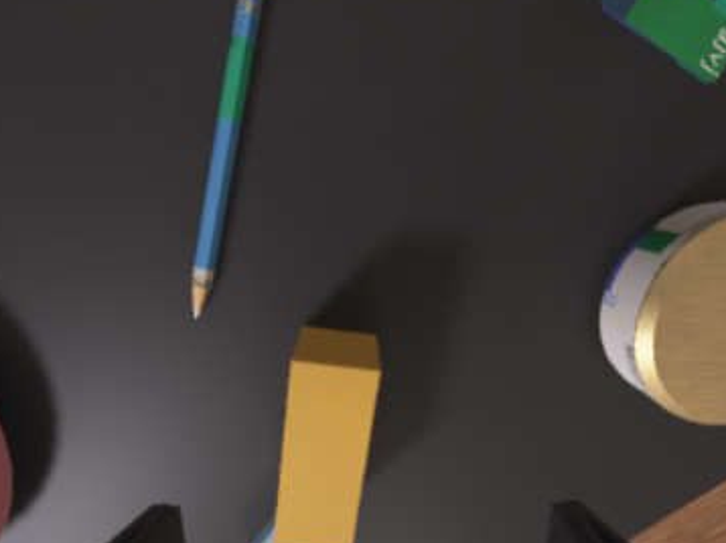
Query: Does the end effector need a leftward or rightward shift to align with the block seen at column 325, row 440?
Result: left
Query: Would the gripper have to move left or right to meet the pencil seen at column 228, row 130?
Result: left
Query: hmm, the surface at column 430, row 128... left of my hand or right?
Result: right
